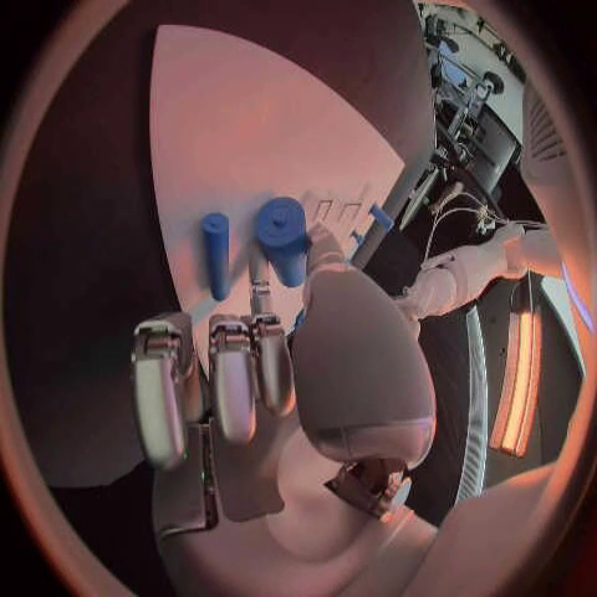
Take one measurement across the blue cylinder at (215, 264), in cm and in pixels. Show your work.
True size ≈ 4.5 cm
Opposite edges: (214, 213), (216, 299)
Apparent size = √((216 − 214)² + (299 − 213)²) = 86 px
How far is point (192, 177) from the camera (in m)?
0.063
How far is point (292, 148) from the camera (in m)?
0.092
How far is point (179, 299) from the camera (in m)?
0.100
